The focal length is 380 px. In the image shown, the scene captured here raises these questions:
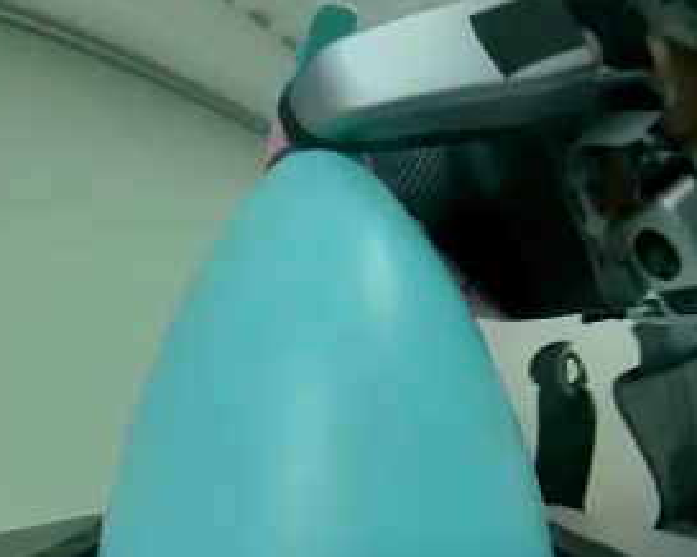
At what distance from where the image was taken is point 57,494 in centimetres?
74.1

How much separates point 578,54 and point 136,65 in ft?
5.960

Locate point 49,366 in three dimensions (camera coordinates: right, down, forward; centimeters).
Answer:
(-80.2, 22.4, 84.4)

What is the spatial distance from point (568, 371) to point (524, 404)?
0.927 meters

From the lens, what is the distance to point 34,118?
0.985 metres

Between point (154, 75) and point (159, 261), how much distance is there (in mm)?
868

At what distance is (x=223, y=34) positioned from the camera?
159.1 cm

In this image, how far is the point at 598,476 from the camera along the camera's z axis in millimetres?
1632

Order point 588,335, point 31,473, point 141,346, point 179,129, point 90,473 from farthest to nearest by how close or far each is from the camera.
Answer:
1. point 588,335
2. point 179,129
3. point 141,346
4. point 90,473
5. point 31,473

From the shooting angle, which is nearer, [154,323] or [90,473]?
[90,473]

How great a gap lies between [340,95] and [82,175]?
4.471 feet

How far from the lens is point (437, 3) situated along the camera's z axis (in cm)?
190.8

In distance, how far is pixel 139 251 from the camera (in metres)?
1.207

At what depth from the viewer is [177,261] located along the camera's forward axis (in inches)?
52.71

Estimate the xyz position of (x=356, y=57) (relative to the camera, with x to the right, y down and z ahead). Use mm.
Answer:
(3, -54, 90)

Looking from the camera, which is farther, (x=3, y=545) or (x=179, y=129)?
(x=179, y=129)

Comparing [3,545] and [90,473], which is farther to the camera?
[90,473]

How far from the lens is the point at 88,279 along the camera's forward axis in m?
1.019

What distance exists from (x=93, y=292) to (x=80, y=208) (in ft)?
0.931

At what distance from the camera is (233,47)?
164.4 centimetres

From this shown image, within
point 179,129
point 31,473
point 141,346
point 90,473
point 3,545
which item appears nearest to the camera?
point 3,545

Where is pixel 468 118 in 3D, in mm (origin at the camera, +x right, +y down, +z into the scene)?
(30, -39, 92)

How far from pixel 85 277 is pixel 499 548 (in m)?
1.258
